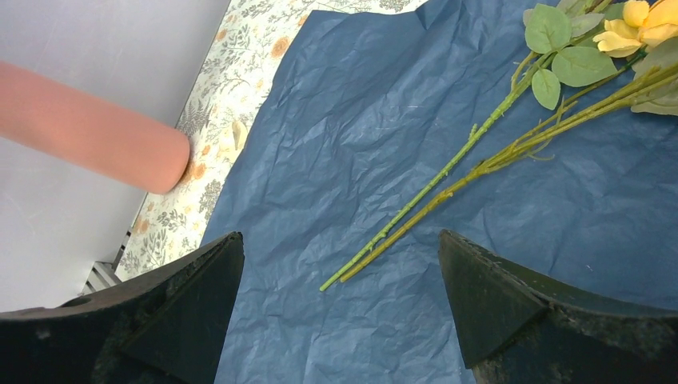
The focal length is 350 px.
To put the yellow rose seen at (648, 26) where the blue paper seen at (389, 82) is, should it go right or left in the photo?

Left.

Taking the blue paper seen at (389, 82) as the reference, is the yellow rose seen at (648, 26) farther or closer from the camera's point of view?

Closer.

